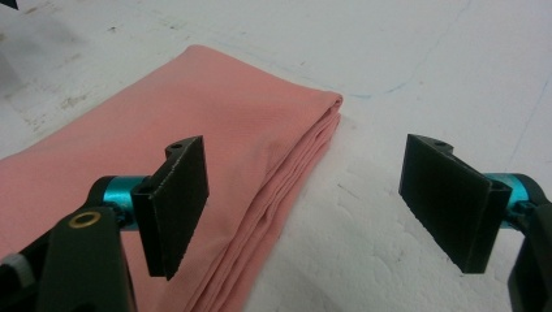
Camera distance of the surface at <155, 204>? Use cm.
about 6.6 centimetres
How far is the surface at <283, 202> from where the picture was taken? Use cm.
about 15.5 centimetres
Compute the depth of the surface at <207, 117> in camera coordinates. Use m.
about 0.193 metres
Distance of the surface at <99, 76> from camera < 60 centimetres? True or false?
true
